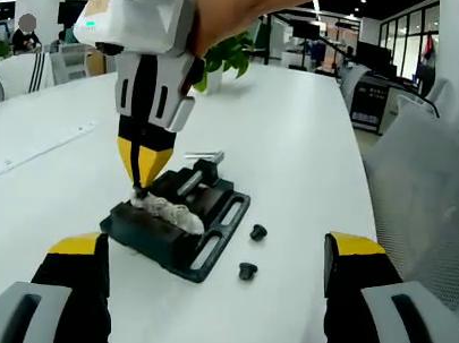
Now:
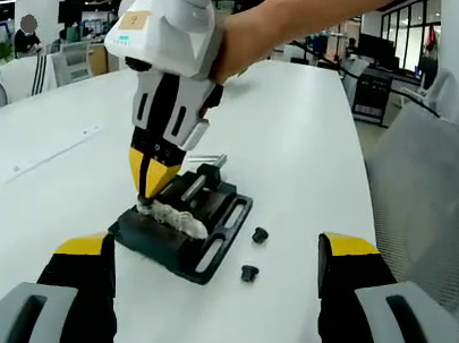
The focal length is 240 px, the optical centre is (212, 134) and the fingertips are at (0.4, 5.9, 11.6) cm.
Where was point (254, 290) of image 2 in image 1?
[252, 289]
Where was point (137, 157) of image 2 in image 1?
[126, 146]
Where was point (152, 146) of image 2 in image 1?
[138, 132]
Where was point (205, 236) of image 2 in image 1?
[201, 231]
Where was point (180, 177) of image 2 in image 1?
[176, 173]
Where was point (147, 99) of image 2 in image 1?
[128, 84]
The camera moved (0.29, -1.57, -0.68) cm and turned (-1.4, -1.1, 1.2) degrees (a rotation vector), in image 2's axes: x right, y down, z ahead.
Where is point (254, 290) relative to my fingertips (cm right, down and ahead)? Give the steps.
Match in image 1: (252, 289)
Lens distortion: too large to triangulate
Depth by eye ≈ 20.3 cm
Right of the camera ≈ 4.3 cm
Down from the camera ≈ 15.9 cm
Offset = (right, down, depth) - fingertips = (4.3, 15.9, 20.3) - (0.4, 5.9, 11.6) = (3.9, 10.0, 8.7) cm
Between the fingers? no
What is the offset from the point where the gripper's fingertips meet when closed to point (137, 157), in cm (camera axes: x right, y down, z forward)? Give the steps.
Match in image 1: (126, 146)
Lens distortion: too large to triangulate
Depth by eye ≈ 22.9 cm
Right of the camera ≈ -7.4 cm
Down from the camera ≈ 2.3 cm
Offset = (right, down, depth) - fingertips = (-7.4, 2.3, 22.9) - (0.4, 5.9, 11.6) = (-7.8, -3.6, 11.3) cm
Between the fingers? no
